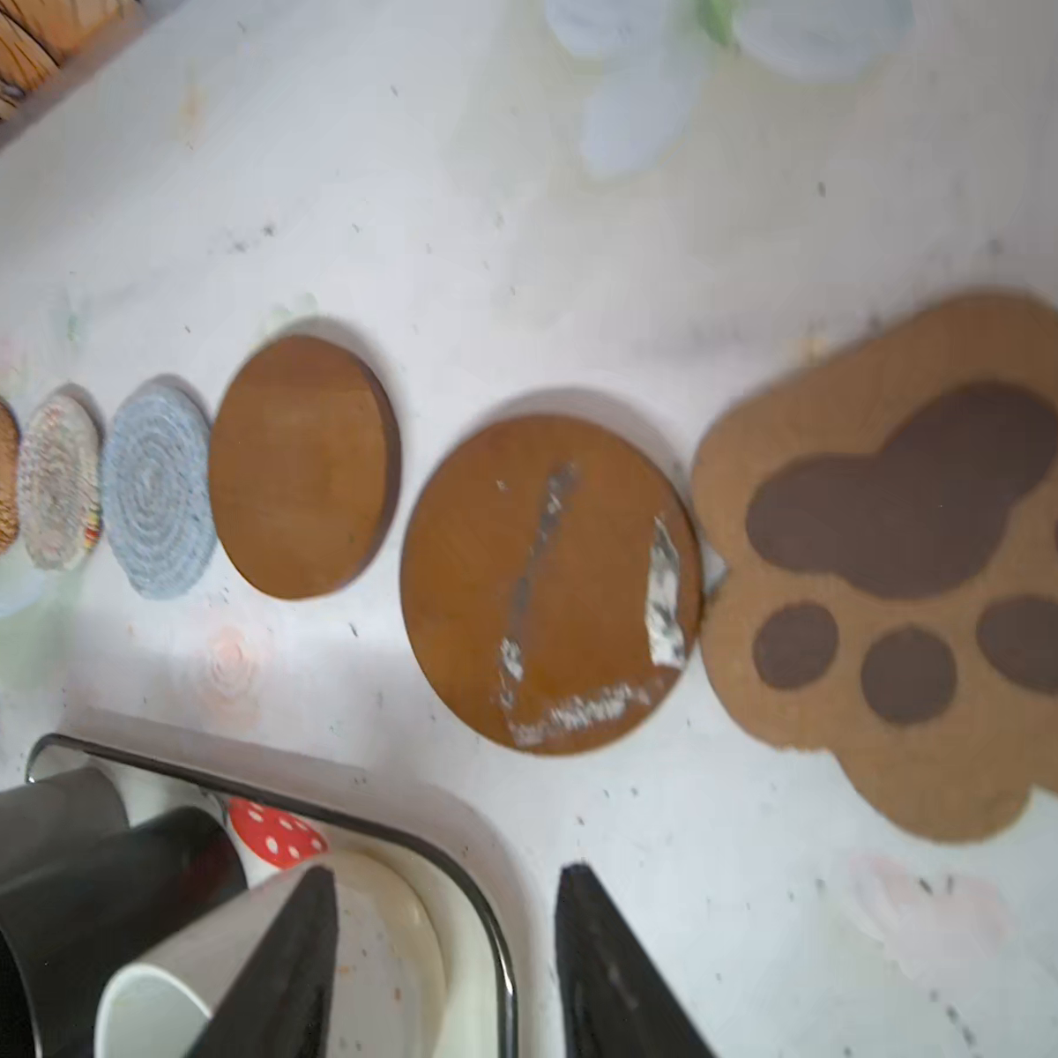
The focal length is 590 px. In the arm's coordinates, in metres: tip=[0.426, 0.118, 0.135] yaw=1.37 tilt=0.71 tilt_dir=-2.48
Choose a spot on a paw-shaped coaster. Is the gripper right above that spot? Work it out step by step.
Paw-shaped coaster: pixel (1004, 567)
Spot straight below the gripper: (630, 720)
Gap right in the image: about 0.088 m
Gap up in the image: about 0.046 m
Image right, in the arm's axes = (cos(yaw), sin(yaw)) = (cos(1.37), sin(1.37)) = (0.199, 0.980)
Image up, in the arm's axes = (-sin(yaw), cos(yaw)) = (-0.980, 0.199)
Move = gap right * image right + gap up * image up = 0.088 * (0.199, 0.980) + 0.046 * (-0.980, 0.199) = (-0.028, 0.095) m
New position = tip + move = (0.426, 0.118) + (-0.028, 0.095) = (0.398, 0.213) m
Distance to move = sqrt((-0.028)^2 + 0.095^2) = 0.099 m
Lined up (within 0.02 m)? 0.099 >= 0.02, so no
